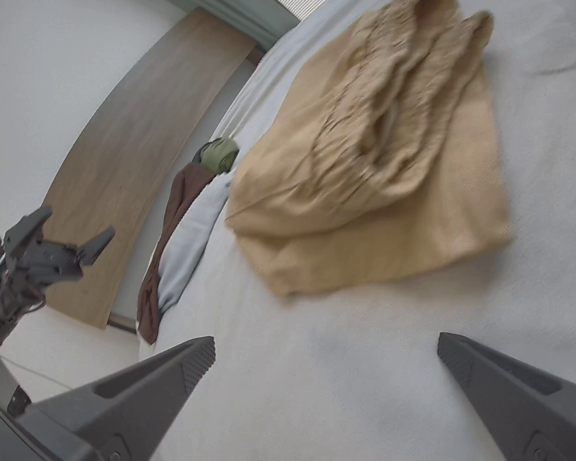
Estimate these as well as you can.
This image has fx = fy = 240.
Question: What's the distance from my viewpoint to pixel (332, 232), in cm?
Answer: 13.3

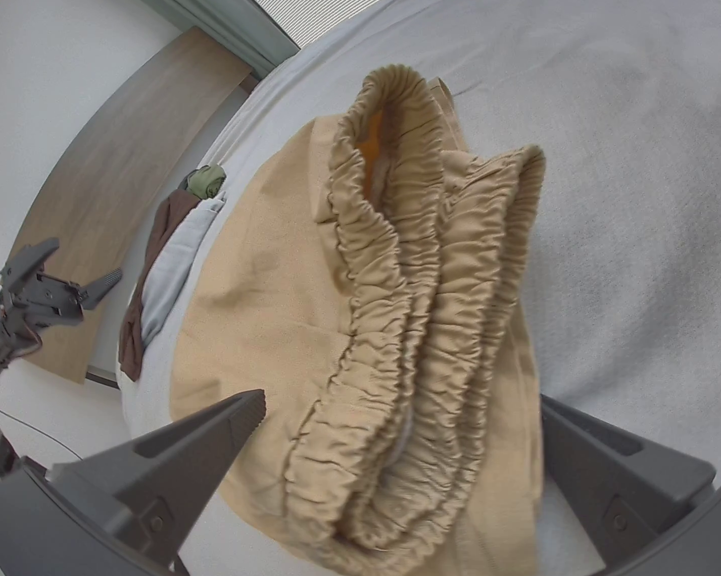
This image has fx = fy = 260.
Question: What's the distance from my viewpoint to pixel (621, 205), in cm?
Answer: 6.5

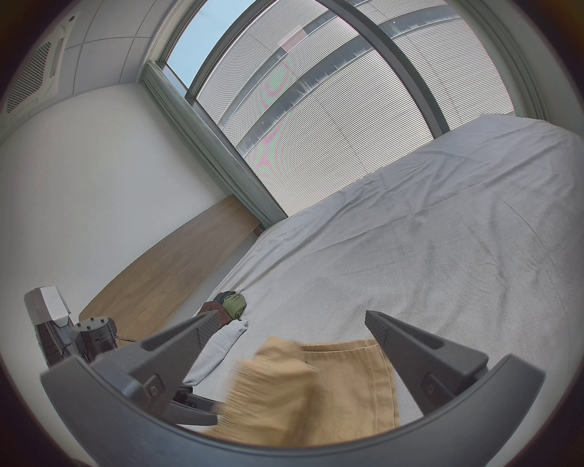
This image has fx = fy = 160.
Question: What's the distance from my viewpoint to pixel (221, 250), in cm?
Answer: 112.9

